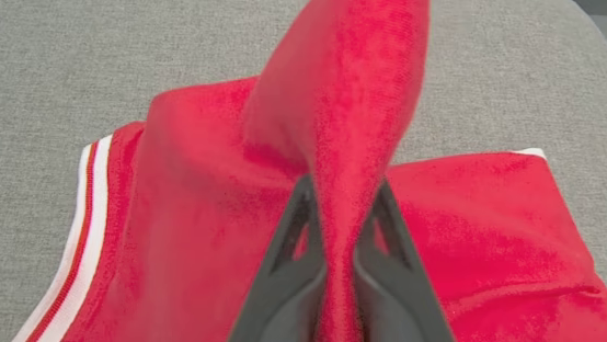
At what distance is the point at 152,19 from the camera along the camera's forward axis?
32.4 cm

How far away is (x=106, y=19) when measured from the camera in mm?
322

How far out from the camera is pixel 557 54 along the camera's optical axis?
34.3 cm

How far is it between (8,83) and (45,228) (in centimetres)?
9.0

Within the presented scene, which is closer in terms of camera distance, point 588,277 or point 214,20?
point 588,277

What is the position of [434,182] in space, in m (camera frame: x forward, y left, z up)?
(0.253, -0.061, -0.005)

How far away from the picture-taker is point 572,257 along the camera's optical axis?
0.238 meters

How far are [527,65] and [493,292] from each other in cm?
17.3

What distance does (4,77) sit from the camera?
0.968ft

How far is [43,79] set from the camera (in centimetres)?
29.6

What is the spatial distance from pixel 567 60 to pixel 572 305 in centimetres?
18.0

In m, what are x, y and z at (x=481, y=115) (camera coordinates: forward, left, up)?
(0.305, -0.101, 0.031)

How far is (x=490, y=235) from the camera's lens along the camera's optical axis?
0.232 metres

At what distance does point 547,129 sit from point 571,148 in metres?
0.016

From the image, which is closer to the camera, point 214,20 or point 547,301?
point 547,301

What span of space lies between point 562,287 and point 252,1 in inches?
9.35

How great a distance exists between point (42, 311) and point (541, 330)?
20.5 centimetres

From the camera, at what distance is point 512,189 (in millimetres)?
256

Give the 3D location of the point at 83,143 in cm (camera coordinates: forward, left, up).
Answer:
(27.9, 11.1, 1.4)

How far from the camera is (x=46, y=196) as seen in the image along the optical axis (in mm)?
266
